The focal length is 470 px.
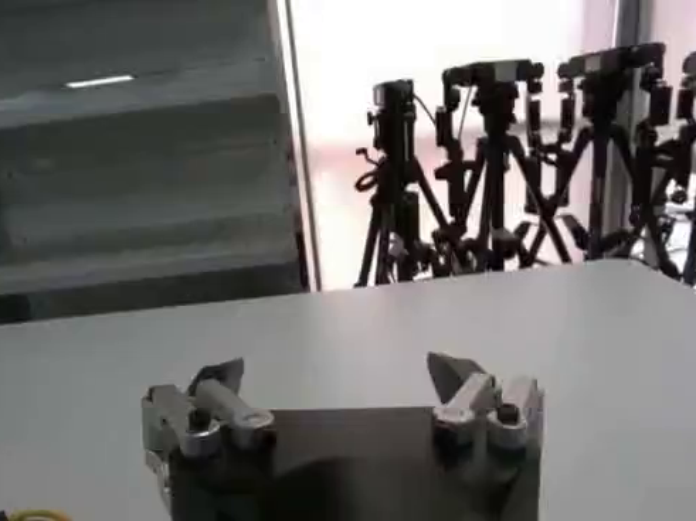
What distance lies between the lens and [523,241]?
1292mm

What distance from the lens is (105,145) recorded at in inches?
51.42

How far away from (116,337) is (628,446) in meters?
0.472

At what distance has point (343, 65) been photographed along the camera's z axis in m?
1.377

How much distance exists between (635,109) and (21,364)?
1.387 meters

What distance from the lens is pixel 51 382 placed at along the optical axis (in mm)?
415

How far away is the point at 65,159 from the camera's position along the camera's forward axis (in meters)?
1.309

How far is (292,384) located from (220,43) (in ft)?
3.912

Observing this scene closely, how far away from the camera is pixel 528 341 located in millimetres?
413

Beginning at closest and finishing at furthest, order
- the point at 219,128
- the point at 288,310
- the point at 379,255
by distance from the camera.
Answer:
the point at 288,310
the point at 379,255
the point at 219,128

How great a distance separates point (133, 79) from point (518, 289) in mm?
1199

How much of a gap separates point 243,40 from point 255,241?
1.947ft

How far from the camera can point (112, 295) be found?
54.46 inches

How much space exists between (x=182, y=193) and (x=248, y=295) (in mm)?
357

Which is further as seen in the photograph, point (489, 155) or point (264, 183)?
point (264, 183)

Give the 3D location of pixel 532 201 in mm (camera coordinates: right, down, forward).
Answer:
(500, -159, 1301)

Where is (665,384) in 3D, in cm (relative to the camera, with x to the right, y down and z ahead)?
(22.3, 8.7, 33.5)

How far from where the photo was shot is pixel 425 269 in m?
1.153

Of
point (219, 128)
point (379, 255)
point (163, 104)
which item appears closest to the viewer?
point (163, 104)

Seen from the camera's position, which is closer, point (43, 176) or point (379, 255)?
point (379, 255)

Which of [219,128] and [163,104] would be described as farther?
[219,128]

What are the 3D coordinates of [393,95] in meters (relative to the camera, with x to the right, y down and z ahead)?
(0.098, -0.361, 1.039)

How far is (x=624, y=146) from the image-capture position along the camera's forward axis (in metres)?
1.219
